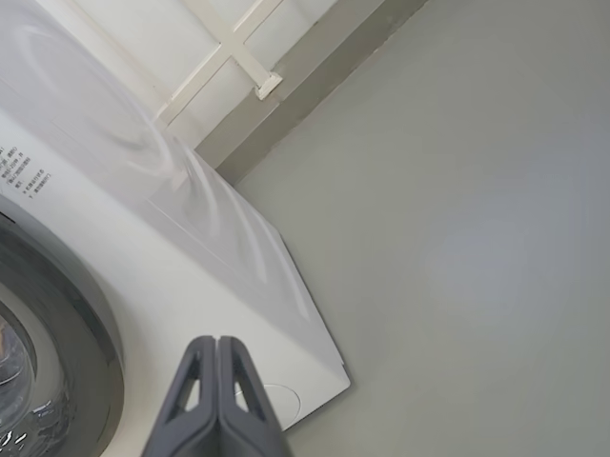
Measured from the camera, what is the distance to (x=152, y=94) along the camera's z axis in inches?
43.80

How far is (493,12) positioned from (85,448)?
97.9cm

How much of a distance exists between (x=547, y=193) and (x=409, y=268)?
0.178 metres

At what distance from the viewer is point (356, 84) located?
1.144 meters

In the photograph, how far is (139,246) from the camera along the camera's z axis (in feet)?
1.325

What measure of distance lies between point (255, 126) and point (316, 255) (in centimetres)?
44.8

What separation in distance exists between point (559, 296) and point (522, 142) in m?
0.253

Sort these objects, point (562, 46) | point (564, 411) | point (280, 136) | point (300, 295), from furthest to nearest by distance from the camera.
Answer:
point (280, 136), point (562, 46), point (300, 295), point (564, 411)

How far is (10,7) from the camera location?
48.6cm

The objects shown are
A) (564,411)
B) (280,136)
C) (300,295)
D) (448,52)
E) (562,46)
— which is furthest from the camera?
(280,136)

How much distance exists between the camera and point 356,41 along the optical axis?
1.143 metres

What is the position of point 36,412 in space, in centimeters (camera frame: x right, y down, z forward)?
(-27.9, 19.4, 43.3)

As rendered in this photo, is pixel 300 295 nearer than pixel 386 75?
Yes

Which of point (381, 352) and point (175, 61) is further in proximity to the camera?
point (175, 61)

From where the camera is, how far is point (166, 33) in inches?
41.79

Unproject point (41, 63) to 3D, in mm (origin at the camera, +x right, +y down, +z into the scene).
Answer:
(-267, -172, 449)

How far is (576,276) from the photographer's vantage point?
1.736 feet

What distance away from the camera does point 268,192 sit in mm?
1084

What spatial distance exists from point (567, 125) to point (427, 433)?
1.394ft

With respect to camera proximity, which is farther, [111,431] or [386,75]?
[386,75]

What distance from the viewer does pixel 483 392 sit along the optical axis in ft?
1.645

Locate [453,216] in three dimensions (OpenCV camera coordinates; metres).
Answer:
(0.195, -0.014, 0.688)

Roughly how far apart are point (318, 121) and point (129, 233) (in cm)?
81.7
